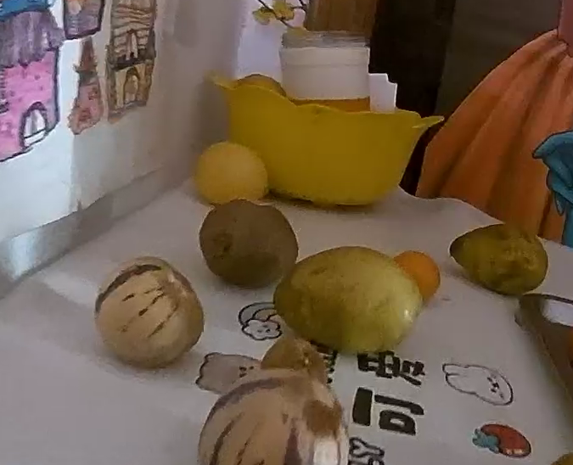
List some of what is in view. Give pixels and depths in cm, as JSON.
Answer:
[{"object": "big striped fruit", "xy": [272, 461], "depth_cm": 17.4}]

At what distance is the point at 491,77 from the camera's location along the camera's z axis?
2.870 feet

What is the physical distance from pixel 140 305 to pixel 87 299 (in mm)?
81

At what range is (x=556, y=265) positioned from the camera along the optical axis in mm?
582

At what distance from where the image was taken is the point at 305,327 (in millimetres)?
310

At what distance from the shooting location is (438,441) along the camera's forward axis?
25.5 centimetres

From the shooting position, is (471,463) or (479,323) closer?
(471,463)

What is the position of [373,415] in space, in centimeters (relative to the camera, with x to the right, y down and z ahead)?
(3.9, 7.8, 26.5)

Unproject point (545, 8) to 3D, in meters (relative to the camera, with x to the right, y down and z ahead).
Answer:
(0.374, -0.344, 0.830)

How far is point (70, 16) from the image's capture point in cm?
31.3

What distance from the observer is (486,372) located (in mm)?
331

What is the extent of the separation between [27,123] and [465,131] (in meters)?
0.729

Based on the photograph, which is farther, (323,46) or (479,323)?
(323,46)

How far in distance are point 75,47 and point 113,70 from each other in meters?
0.060

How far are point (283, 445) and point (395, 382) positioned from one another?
136 mm

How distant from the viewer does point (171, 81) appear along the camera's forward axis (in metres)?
0.500

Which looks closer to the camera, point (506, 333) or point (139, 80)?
point (506, 333)

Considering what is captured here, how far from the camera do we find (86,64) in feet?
1.129
